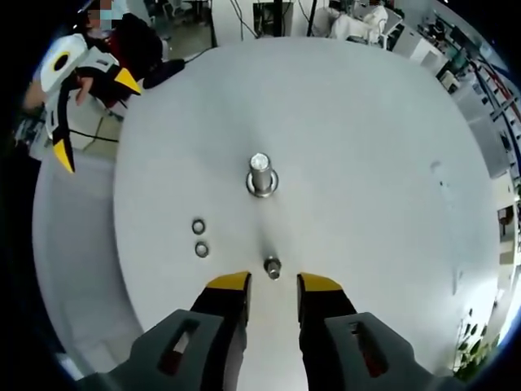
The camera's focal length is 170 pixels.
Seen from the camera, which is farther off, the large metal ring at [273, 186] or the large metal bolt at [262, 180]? The large metal ring
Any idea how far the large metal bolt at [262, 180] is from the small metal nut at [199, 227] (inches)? 4.0 inches
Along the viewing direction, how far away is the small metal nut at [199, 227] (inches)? 7.8 inches
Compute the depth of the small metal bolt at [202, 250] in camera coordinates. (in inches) 7.5 inches
